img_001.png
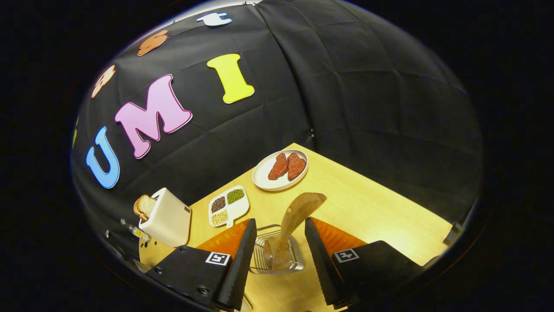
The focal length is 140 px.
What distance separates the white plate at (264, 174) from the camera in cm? 48.7 cm
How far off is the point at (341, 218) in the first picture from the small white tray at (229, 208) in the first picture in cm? 32.6 cm
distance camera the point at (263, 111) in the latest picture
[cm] 66.7 cm
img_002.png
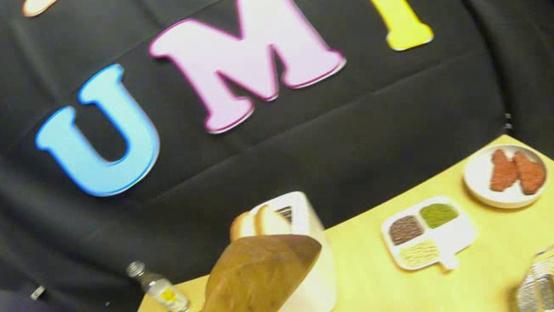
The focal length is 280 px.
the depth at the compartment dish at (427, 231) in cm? 44.0 cm
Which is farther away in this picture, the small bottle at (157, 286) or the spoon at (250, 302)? the small bottle
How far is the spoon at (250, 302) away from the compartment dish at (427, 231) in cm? 47.5 cm
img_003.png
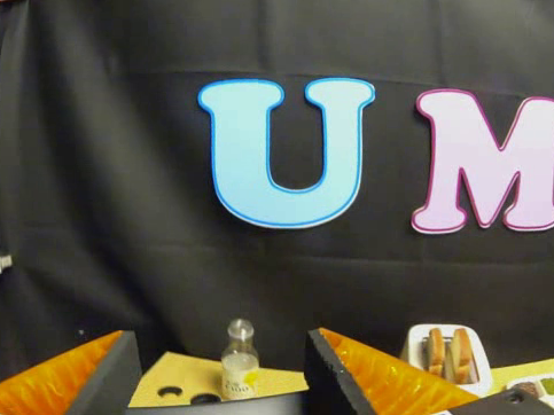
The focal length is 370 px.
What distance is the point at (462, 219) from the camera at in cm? 65.4 cm
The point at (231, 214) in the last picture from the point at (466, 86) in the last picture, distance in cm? 55.0 cm
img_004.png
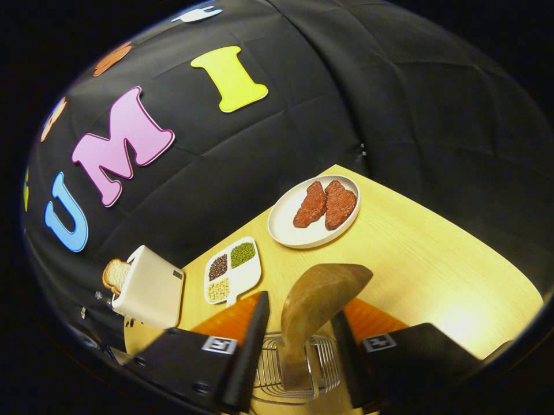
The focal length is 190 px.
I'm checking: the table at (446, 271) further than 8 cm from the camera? yep
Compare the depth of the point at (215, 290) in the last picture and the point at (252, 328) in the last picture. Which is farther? the point at (215, 290) in the last picture
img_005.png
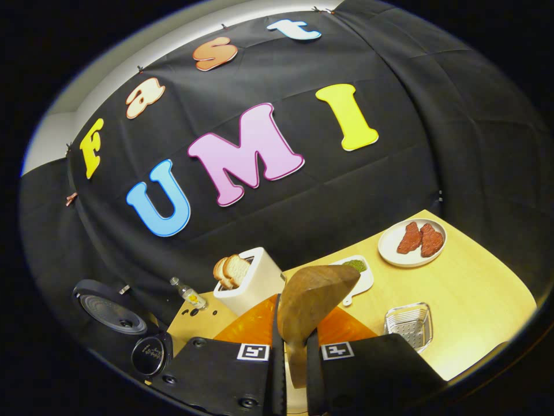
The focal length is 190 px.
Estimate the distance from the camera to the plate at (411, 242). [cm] 40.6 cm
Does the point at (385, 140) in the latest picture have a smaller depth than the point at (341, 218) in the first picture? nope
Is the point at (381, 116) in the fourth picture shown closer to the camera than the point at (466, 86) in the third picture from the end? yep
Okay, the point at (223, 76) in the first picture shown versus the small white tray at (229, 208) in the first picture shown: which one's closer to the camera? the small white tray at (229, 208) in the first picture shown
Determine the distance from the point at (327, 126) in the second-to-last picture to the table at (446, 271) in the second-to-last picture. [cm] 62.9 cm
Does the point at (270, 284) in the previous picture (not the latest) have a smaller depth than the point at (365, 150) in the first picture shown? yep
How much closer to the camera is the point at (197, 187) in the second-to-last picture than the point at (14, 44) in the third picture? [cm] 11.9 cm
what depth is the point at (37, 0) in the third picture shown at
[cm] 65.3 cm
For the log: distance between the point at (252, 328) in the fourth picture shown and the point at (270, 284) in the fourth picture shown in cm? 22.3 cm
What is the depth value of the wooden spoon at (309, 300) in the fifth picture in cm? 7.0 cm
